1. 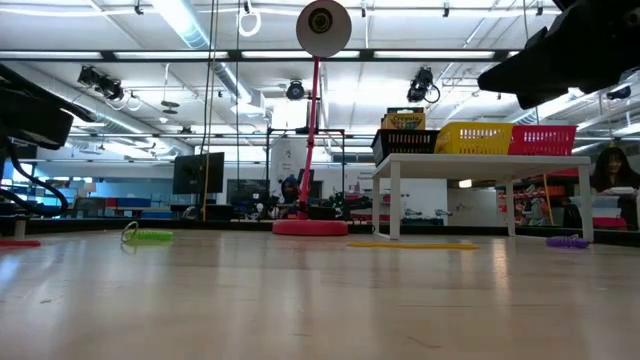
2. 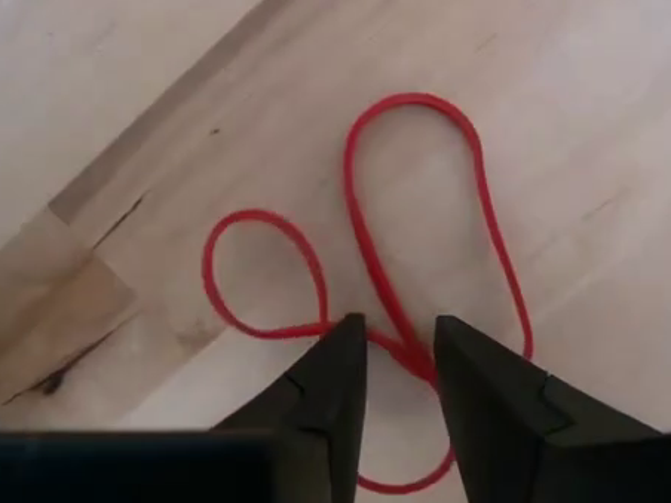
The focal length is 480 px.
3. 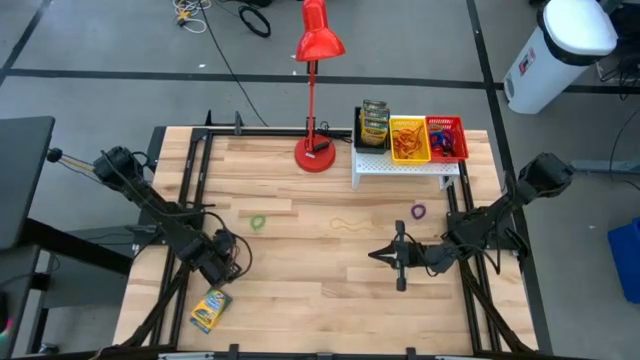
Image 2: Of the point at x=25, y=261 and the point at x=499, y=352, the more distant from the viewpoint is the point at x=25, y=261.
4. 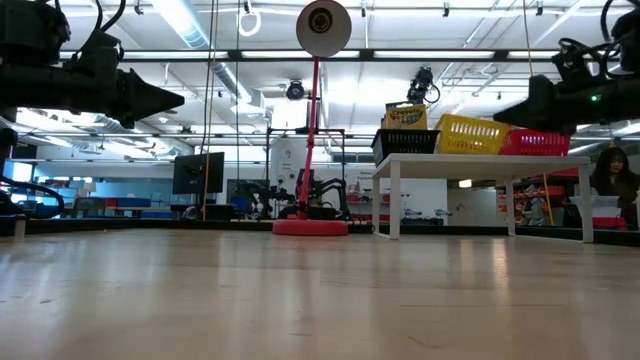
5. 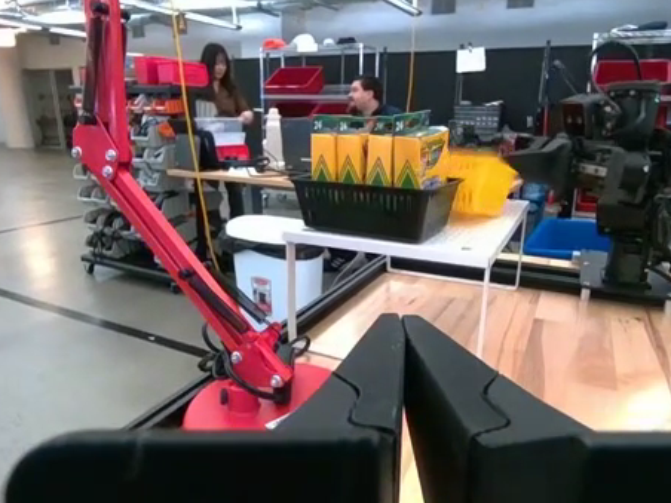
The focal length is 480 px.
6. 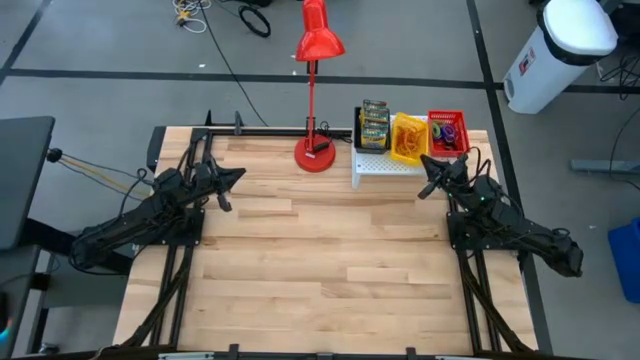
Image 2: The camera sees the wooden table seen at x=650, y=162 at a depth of 96 mm.
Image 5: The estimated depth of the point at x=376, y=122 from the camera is 466 mm.
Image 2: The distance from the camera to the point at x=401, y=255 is 101 mm.
